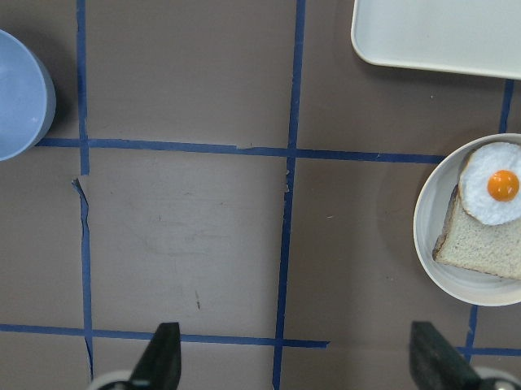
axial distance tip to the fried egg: 25.8 centimeters
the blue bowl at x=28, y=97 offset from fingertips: 27.6 centimeters left / 13.7 centimeters up / 27.4 centimeters forward
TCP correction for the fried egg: 23.4 centimeters right / 5.2 centimeters up
